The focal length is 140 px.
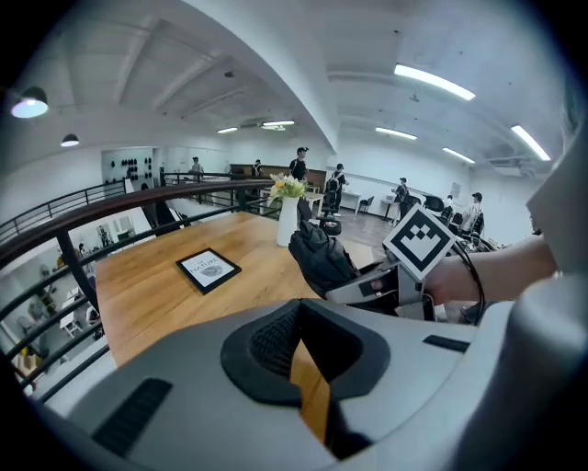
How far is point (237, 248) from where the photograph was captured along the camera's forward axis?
1.966 feet

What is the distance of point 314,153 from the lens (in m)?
5.141

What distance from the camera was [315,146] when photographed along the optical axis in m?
5.017

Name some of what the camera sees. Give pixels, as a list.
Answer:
- table [157,295]

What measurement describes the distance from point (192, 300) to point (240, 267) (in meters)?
0.197

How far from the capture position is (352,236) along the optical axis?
304.8 centimetres

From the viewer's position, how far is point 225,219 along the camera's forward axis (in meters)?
0.907

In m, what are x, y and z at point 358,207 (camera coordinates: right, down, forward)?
(2.595, -1.091, 5.378)

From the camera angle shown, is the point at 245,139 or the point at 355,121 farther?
the point at 245,139

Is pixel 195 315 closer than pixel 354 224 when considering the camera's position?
Yes

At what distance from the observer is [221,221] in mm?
867

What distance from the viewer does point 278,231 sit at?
2.219ft

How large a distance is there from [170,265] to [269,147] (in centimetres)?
653.4

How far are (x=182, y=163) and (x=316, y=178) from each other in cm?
589.7

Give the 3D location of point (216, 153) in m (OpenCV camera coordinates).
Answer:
(-3.934, -4.012, 5.780)

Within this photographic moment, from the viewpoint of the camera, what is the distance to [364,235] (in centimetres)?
323.6

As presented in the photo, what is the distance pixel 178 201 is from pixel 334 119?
5.400m

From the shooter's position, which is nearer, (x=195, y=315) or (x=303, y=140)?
(x=195, y=315)
